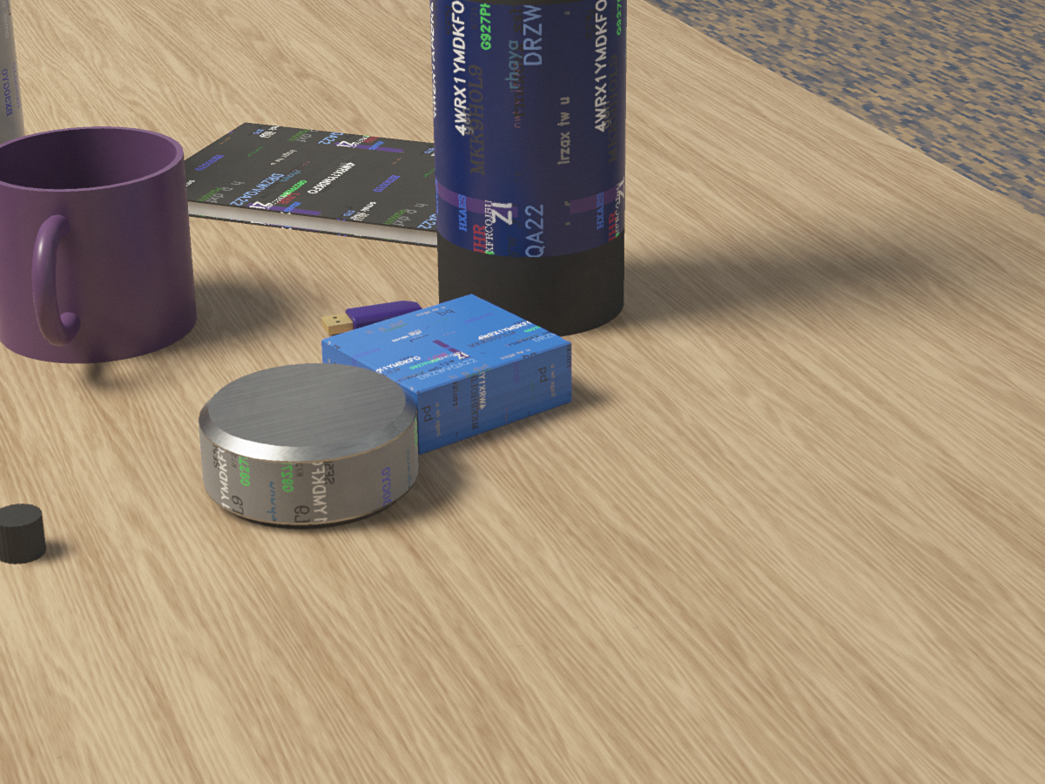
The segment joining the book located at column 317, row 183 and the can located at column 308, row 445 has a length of 0.372 m.
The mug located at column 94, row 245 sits 0.945 m from the camera.
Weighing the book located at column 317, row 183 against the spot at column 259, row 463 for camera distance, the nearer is the spot at column 259, row 463.
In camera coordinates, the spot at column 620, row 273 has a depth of 1.005 m.
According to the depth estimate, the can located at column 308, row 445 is 0.810 m from the camera.
